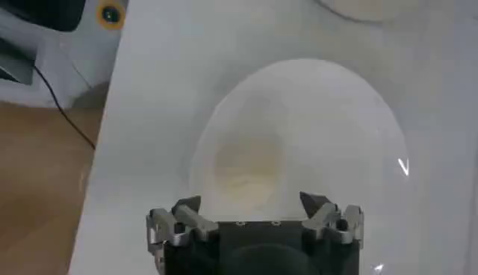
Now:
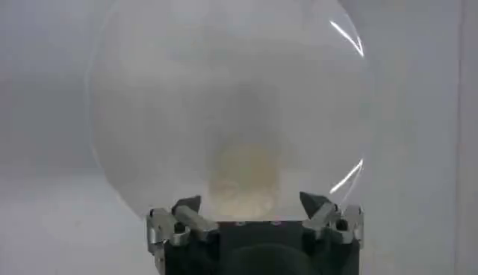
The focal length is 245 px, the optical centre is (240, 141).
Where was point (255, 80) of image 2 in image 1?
[317, 163]
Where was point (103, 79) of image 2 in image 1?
[205, 152]
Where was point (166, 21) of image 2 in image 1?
[259, 109]
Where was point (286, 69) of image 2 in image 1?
[342, 156]
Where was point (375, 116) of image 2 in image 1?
[405, 203]
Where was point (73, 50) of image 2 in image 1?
[182, 122]
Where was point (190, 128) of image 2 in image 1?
[261, 198]
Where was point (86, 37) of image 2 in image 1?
[194, 113]
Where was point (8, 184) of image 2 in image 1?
[111, 228]
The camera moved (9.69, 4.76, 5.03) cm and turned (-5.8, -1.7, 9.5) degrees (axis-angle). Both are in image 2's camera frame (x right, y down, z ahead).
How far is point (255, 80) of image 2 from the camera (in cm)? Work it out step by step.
Match in image 1: (317, 163)
Lens distortion: small
Without the rotation = (317, 163) rotated by (5.8, 1.7, -9.5) degrees = (325, 125)
Shift in x = 325 - 255 = 70 px
Pixels from centre = 325 - 240 = 85 px
Depth = (focal length · move right - pixels from centre · move ahead) / shift = (245 · 9.69 - 85 · 5.03) / 70 = (2374.05 - 427.55) / 70 = 1946.5 / 70 = 27.8 cm
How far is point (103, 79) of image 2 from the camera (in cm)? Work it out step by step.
Match in image 1: (205, 152)
Lens distortion: small
Without the rotation = (205, 152) rotated by (5.8, 1.7, -9.5) degrees = (213, 132)
Shift in x = 213 - 103 = 110 px
Pixels from centre = 213 - 240 = -27 px
Depth = (focal length · move right - pixels from centre · move ahead) / shift = (245 · 9.69 - (-27) · 5.03) / 110 = (2374.05 - (-135.81)) / 110 = 2509.86 / 110 = 22.8 cm
